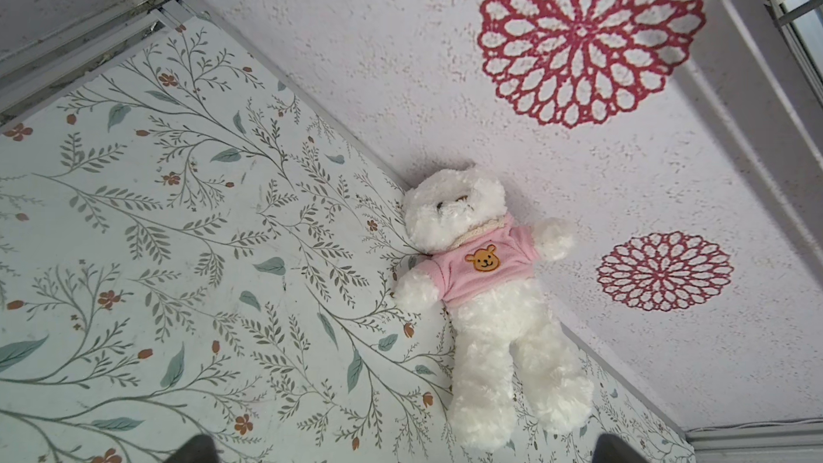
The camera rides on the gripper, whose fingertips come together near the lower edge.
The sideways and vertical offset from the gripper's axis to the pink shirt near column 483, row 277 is 8.2 cm to the right and 15.9 cm down.
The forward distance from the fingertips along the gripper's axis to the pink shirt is 31.9 cm.
